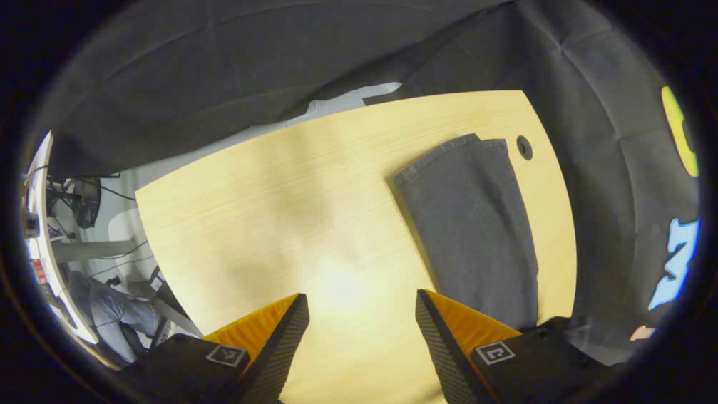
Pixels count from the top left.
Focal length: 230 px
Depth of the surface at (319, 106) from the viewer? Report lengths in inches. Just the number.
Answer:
44.5
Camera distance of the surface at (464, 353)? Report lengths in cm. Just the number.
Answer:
6.4
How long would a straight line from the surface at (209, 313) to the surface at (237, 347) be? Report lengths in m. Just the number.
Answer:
0.246
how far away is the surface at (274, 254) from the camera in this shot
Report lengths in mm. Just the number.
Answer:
260
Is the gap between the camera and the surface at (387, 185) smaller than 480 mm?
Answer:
Yes.
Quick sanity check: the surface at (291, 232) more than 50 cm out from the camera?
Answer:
No.
